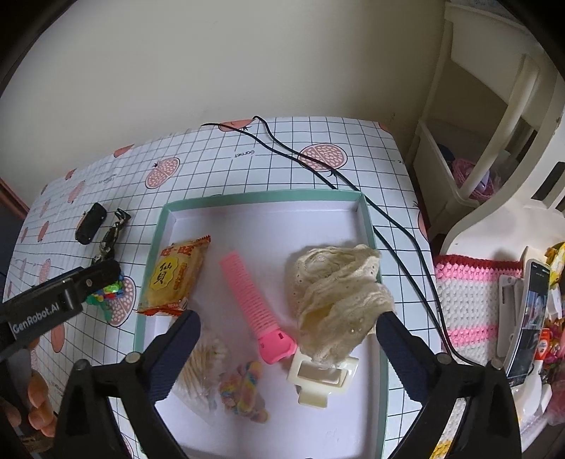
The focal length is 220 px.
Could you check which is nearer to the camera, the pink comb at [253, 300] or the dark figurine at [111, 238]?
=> the pink comb
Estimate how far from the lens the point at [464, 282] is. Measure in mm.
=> ~209 millimetres
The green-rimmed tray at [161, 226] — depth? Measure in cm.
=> ~24.2 centimetres
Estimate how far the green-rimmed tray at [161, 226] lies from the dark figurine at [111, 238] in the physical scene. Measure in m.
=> ~0.094 metres
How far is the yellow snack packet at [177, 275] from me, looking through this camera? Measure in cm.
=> ~18.2 centimetres
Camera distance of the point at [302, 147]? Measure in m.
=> ~0.312 metres
